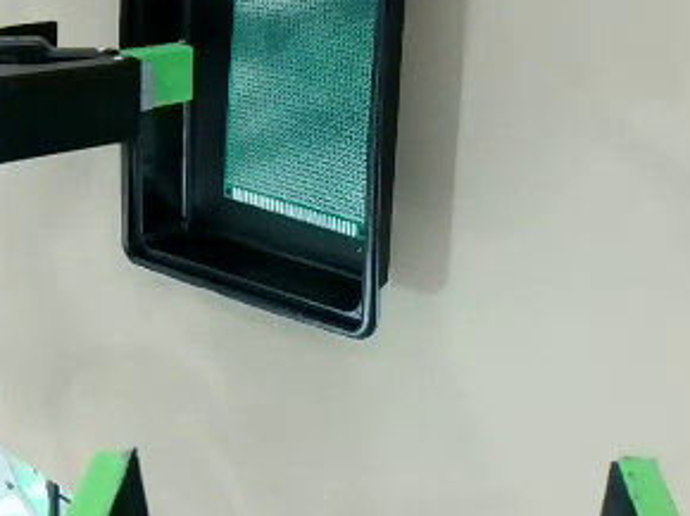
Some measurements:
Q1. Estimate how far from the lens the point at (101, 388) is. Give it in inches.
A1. 19.0in

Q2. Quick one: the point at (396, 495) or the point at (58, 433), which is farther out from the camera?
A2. the point at (58, 433)

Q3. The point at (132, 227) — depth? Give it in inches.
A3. 15.0in

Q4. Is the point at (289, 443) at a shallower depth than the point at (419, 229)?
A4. no

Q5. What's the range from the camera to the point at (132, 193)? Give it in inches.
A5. 14.8in

